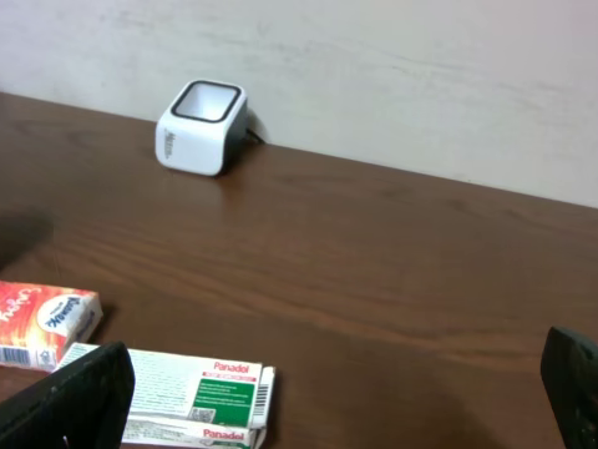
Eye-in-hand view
To measure how far the scanner is from the gripper, holding the tape's zero end at the gripper, which way would the tape run as seen from the camera, left or right?
Answer:
left
Which way should a virtual pan shift the view, right or left, so that the Panadol box @ (194, 393) drifts toward the edge?
Answer:
right
Assuming grippers parked at each side edge of the image and the closer one picks things up, will the right gripper pick up the scanner?
Answer:
no
